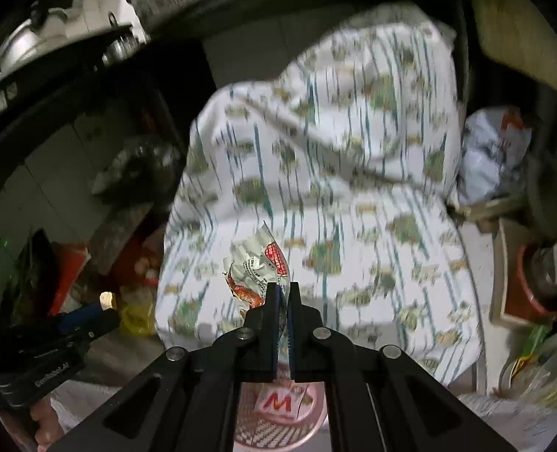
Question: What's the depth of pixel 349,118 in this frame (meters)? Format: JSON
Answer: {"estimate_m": 0.354}

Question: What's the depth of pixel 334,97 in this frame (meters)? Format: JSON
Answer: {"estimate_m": 0.341}

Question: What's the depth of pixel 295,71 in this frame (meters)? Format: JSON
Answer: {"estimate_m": 0.408}

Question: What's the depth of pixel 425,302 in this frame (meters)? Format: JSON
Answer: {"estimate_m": 0.258}

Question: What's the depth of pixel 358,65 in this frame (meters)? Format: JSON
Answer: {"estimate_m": 0.296}

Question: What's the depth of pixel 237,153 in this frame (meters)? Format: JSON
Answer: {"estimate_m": 0.365}

